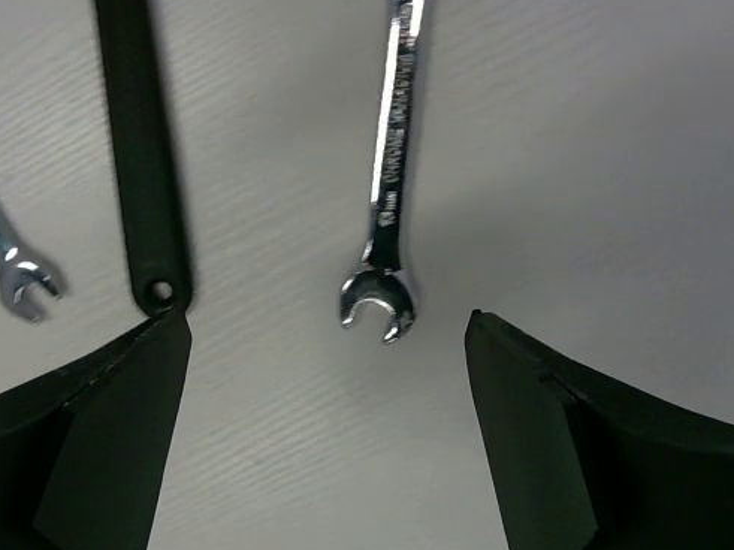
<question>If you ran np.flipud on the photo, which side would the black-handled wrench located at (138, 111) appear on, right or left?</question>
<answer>left</answer>
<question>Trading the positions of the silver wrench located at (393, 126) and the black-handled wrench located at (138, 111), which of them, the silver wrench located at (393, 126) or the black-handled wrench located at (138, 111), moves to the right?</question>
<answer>the black-handled wrench</answer>
